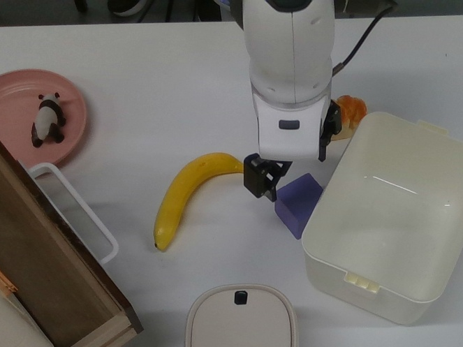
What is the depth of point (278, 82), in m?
0.612
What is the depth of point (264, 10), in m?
0.536
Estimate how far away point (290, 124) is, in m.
0.644
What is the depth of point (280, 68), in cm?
58.7
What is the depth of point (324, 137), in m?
0.805
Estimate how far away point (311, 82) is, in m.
0.620
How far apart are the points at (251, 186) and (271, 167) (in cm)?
3.4
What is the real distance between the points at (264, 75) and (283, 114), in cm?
4.7
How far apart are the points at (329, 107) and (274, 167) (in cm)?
10.2
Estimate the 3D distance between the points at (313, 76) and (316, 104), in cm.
3.8
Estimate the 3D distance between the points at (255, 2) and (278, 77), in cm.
8.1
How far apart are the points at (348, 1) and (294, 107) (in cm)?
11.8
